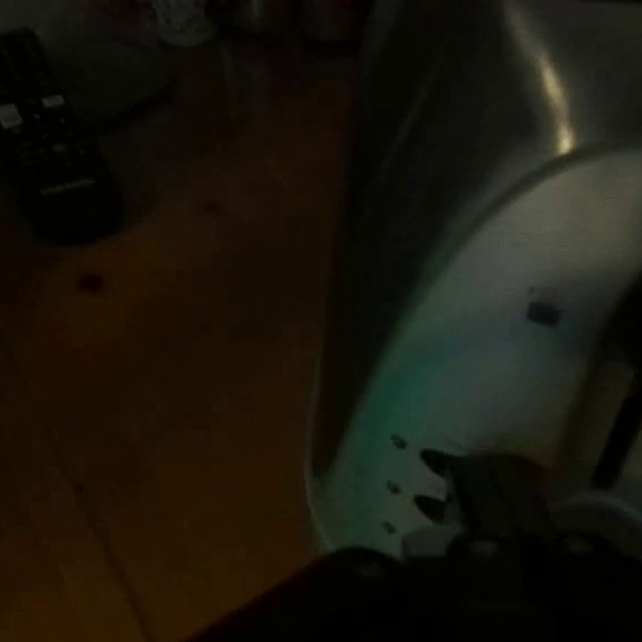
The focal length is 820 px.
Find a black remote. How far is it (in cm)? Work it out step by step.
Location: (70, 197)
Edges: (4, 153), (76, 116)
Size in pixels = √((76 − 4)² + (153 − 116)²) = 81 px
Physical size ≈ 4.1 cm
Depth = focal length × physical size ÷ size in pixels = 820 × 4.1 ÷ 81 = 41.5 cm
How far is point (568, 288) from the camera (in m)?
0.15
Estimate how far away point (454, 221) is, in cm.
15.5
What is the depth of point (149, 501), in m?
0.30
